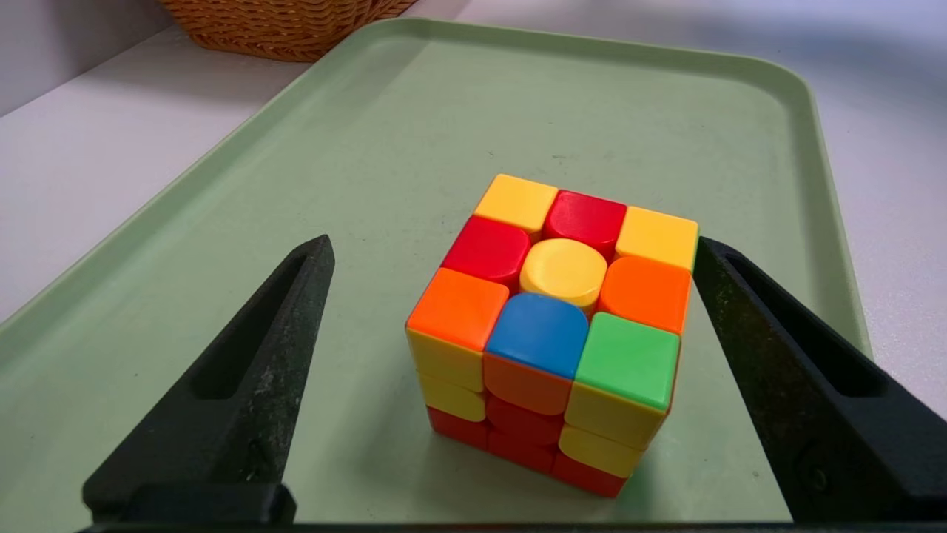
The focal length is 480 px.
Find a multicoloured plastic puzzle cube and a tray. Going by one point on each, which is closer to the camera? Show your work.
Multicoloured plastic puzzle cube: at (550, 312), depth ≈ 10.2 cm
Tray: at (439, 104), depth ≈ 26.4 cm
Depths: 10.2 < 26.4
Closer: multicoloured plastic puzzle cube
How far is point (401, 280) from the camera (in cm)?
18.3
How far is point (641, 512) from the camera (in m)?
0.127
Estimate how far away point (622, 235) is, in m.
0.116
